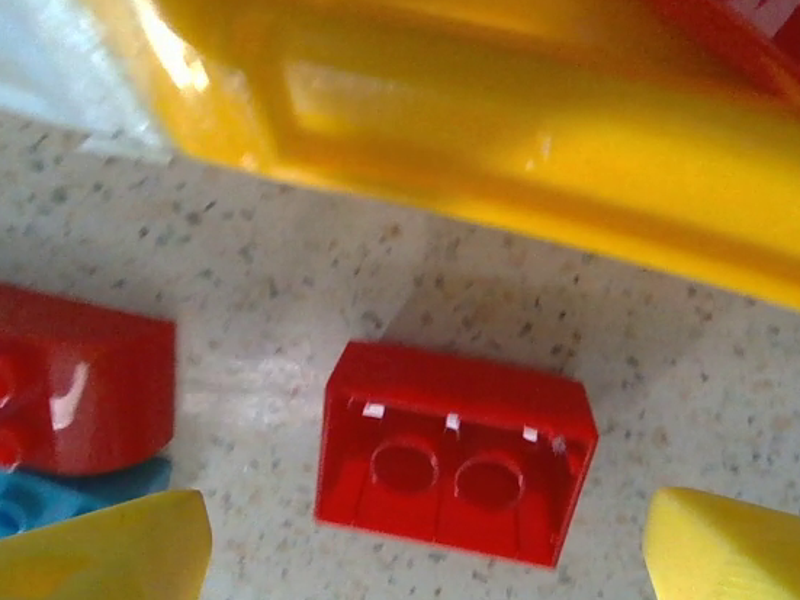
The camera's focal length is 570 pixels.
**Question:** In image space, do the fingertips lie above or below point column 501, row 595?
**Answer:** Above.

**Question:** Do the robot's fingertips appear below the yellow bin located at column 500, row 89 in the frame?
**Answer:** Yes.

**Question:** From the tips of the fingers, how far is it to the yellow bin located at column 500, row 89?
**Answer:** 6.7 cm.

